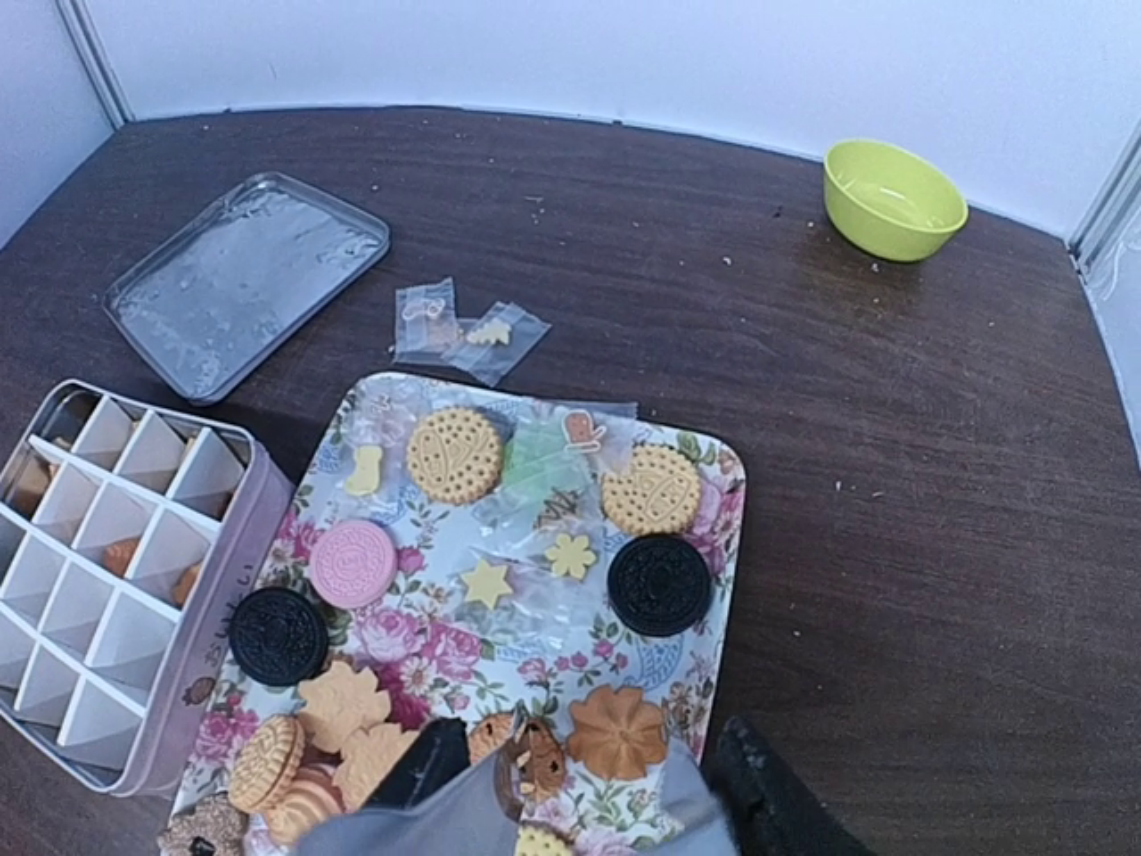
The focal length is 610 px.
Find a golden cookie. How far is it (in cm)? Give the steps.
Pixel: (453, 446)
Edges: (454, 409), (454, 503)
Size in the image = 503 − 409 = 94 px
Actual size ≈ 4.6 cm
Distance = focal length × actual size ÷ size in the image = 610 × 4.6 ÷ 94 = 29.9 cm
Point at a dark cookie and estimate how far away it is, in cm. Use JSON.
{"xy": [279, 637], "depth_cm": 23.4}
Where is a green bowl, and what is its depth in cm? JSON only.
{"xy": [888, 200], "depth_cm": 41.1}
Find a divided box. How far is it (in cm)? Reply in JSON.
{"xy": [109, 667], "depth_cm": 20.1}
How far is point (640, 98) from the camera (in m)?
0.491
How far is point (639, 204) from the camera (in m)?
0.423
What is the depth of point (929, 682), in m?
0.239
